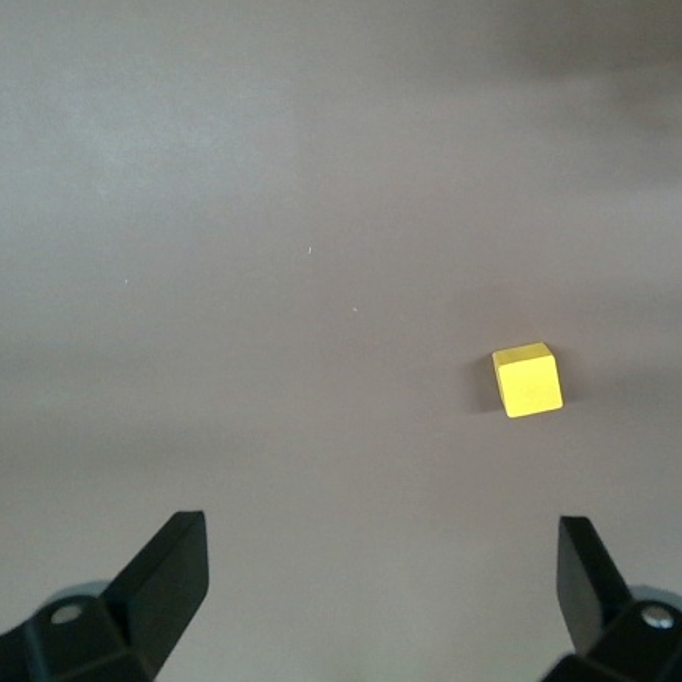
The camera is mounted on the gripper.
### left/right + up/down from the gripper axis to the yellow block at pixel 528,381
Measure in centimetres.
10.2 cm to the right / 4.1 cm down

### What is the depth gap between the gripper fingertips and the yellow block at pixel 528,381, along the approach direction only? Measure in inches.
Roughly 14.0 in

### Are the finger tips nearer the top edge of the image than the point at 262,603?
Yes

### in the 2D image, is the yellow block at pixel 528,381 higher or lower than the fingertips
Higher

